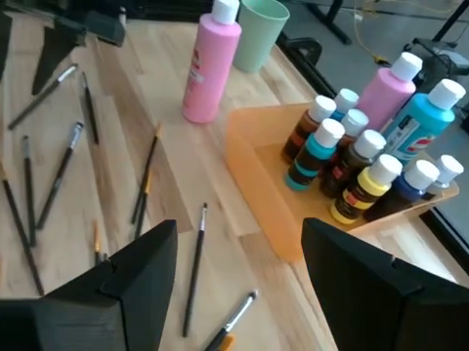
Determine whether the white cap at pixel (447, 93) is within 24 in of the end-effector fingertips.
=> yep
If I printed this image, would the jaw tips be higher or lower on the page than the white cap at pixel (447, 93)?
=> In the image, the jaw tips appear lower than the white cap at pixel (447, 93).
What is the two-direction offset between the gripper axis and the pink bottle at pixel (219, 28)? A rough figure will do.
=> Shift 0.01 m left and 0.09 m up.
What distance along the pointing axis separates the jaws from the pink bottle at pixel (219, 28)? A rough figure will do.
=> About 0.29 m along the axis.
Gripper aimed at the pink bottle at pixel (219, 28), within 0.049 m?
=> nope
